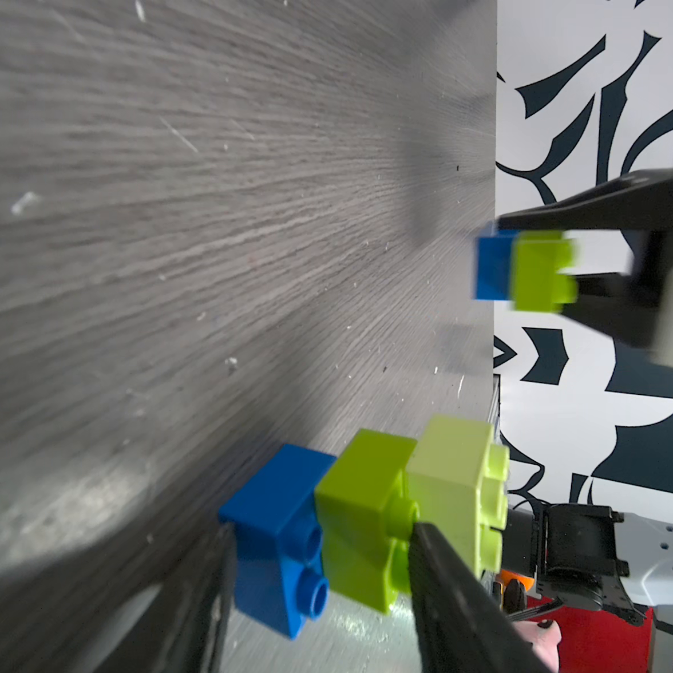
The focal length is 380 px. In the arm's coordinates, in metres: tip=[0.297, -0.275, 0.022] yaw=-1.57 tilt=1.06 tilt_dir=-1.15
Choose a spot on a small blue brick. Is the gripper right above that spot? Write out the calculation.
Small blue brick: pixel (280, 594)
Going straight down, the gripper lands at: (308, 549)
Offset right in the picture ≈ -0.014 m
Offset up in the picture ≈ -0.002 m
Picture right, in the arm's axes = (cos(yaw), sin(yaw)) = (cos(-1.57), sin(-1.57)) = (0.001, -1.000)
Picture up, in the arm's axes = (-sin(yaw), cos(yaw)) = (1.000, 0.001)
Move = offset right · picture right + offset up · picture up = -0.014 · (0.001, -1.000) + (-0.002) · (1.000, 0.001) = (-0.002, 0.014) m
Target = tip + move = (0.297, -0.275) + (-0.002, 0.014) = (0.295, -0.261) m
Distance to move = √((-0.002)² + 0.014²) = 0.014 m
Lined up (within 0.02 m)? 0.014 < 0.02, so yes
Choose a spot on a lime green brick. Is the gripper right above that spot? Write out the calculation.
Lime green brick: pixel (368, 516)
Going straight down, the gripper lands at: (308, 549)
Offset right in the picture ≈ -0.002 m
Offset up in the picture ≈ 0.014 m
Picture right, in the arm's axes = (cos(yaw), sin(yaw)) = (cos(-1.57), sin(-1.57)) = (0.001, -1.000)
Picture up, in the arm's axes = (-sin(yaw), cos(yaw)) = (1.000, 0.001)
Move = offset right · picture right + offset up · picture up = -0.002 · (0.001, -1.000) + 0.014 · (1.000, 0.001) = (0.014, 0.002) m
Target = tip + move = (0.297, -0.275) + (0.014, 0.002) = (0.311, -0.273) m
Distance to move = √(0.014² + 0.002²) = 0.014 m
Lined up (within 0.02 m)? 0.014 < 0.02, so yes
